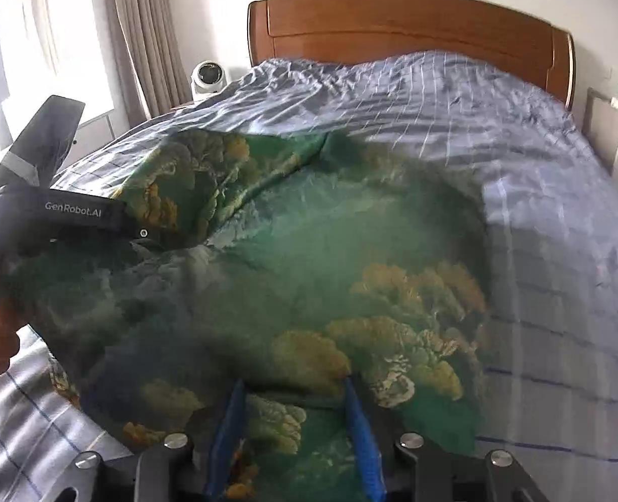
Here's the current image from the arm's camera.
[request] So how far is the point at (247, 303) from the point at (171, 58) (mm)?
[reply] 2508 millimeters
[request] Estimate how far from the lens the point at (247, 303) is. [mm]
[reply] 120 millimeters
[request] Give the depth of the point at (239, 52) relative to the camera. [mm]
[reply] 1779 millimeters
[request] Roughly how far is the point at (297, 319) from the point at (491, 165) in the actual scene (mm)?
[reply] 504 millimeters
[request] Which has the larger distance to the camera, the point at (491, 165) or the point at (526, 128)?
[reply] the point at (526, 128)
